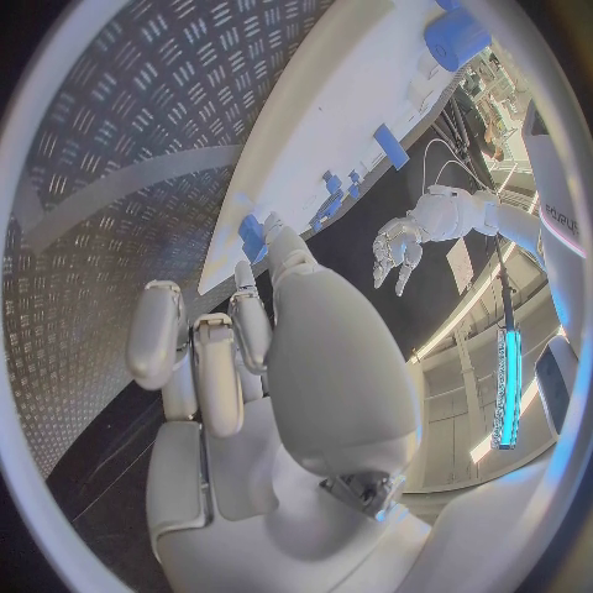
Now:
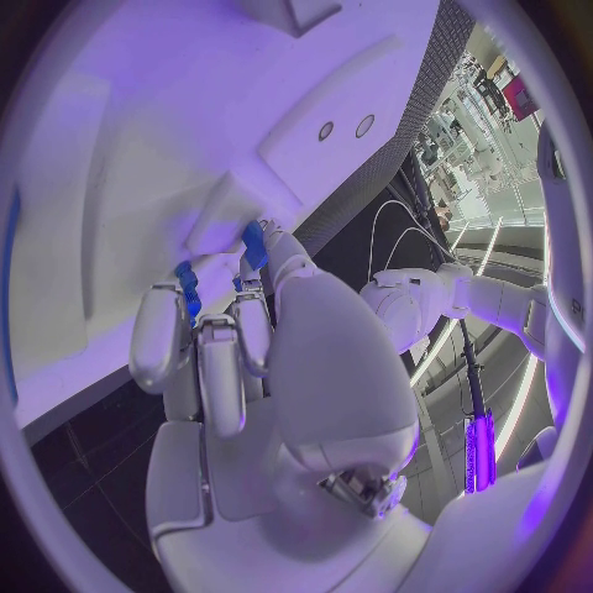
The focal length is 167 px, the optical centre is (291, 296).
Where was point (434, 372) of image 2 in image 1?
[477, 317]
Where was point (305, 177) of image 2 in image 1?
[398, 133]
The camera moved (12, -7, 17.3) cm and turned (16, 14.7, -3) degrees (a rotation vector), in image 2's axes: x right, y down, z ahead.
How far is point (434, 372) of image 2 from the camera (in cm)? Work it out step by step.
Match in image 1: (477, 317)
Lens distortion: too large to triangulate
Depth ≈ 248.7 cm
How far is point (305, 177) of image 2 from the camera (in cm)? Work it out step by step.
Match in image 1: (398, 133)
Lens distortion: too large to triangulate
Depth ≈ 12.4 cm
